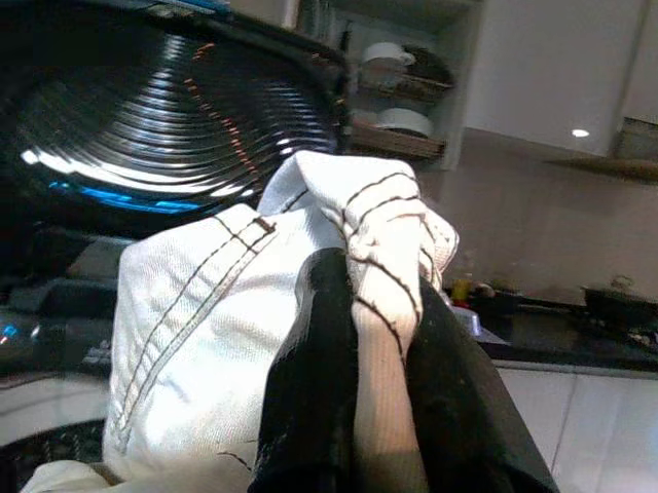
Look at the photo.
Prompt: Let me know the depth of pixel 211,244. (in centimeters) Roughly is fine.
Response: approx. 12 cm

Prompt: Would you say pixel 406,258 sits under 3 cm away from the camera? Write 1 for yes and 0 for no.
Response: 0

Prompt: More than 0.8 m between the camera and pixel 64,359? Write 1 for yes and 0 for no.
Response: 0

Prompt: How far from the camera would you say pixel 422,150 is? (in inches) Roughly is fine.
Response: approx. 46 in

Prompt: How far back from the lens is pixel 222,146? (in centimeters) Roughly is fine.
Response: approx. 53 cm

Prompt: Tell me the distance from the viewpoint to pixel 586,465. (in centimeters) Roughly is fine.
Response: approx. 103 cm

